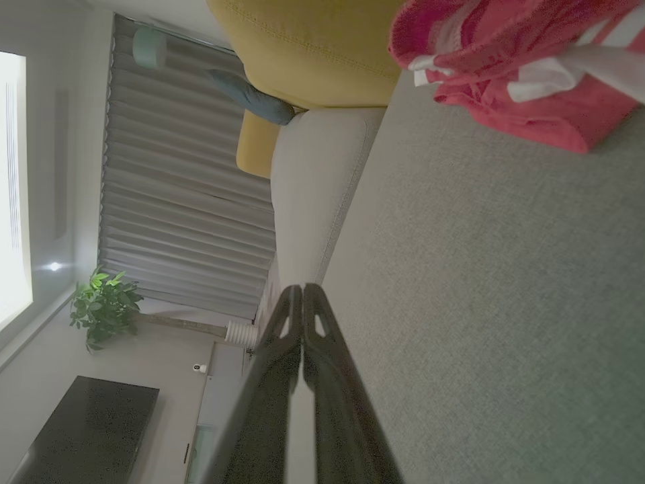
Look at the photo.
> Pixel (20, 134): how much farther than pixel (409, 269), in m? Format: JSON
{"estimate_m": 2.1}
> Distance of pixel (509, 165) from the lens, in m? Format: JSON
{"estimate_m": 0.2}
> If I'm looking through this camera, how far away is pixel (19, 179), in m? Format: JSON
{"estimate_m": 2.5}
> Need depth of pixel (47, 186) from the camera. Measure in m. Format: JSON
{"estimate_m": 3.0}
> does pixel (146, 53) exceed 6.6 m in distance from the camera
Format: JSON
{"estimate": false}
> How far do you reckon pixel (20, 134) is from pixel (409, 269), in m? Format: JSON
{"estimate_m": 3.2}
